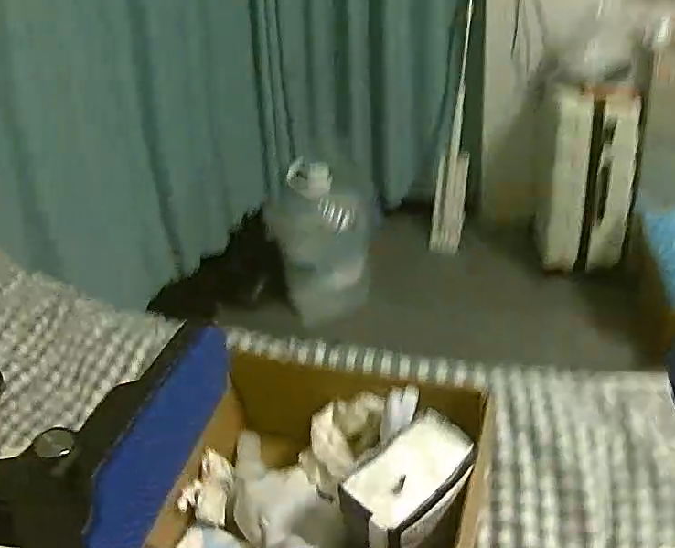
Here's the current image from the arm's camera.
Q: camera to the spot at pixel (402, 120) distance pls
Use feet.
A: 6.9 ft.
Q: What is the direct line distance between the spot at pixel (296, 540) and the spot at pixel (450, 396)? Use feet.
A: 0.5 ft.
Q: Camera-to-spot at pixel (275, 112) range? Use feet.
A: 7.1 ft.
